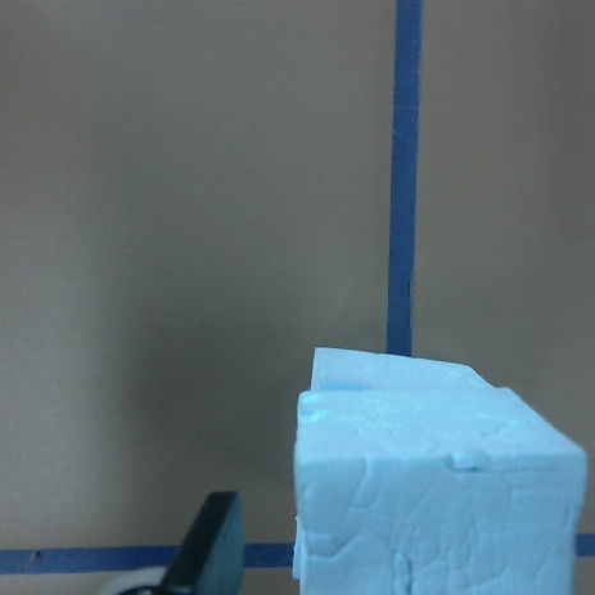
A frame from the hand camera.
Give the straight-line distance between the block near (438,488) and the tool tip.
Around 3.9 cm, I'd say.
